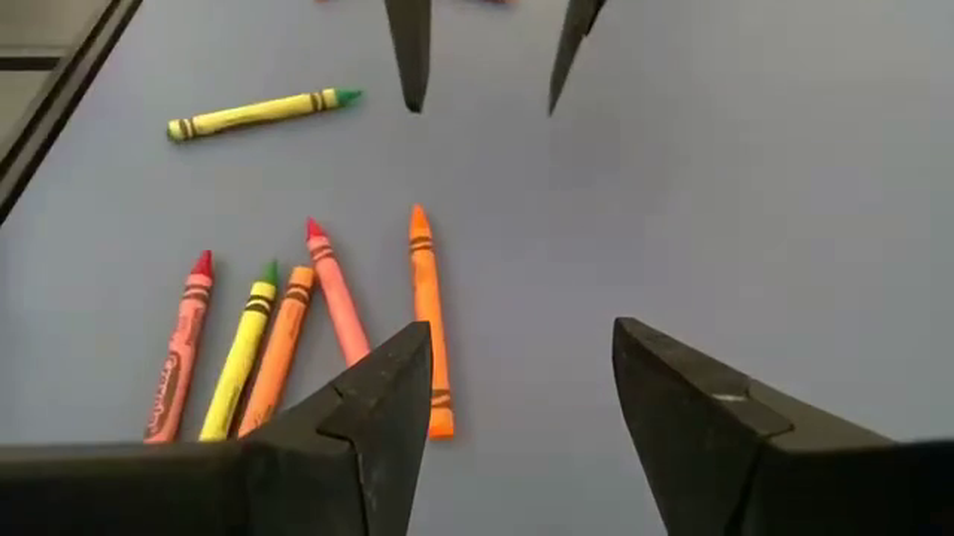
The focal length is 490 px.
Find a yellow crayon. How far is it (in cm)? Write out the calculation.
Position in the image: (273, 110)
Opposite edges: (167, 132), (361, 93)
Apparent size = sqrt((361 - 167)^2 + (132 - 93)^2) = 198 px
True size ≈ 9.2 cm
Depth = focal length * true size / apparent size = 490 * 9.2 / 198 = 22.8 cm
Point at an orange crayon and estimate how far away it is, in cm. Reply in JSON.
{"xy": [422, 240], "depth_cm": 18.9}
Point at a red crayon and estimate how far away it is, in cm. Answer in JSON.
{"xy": [194, 304], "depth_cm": 17.5}
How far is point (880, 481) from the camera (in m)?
0.043
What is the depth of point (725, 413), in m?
0.065
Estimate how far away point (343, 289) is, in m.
0.177
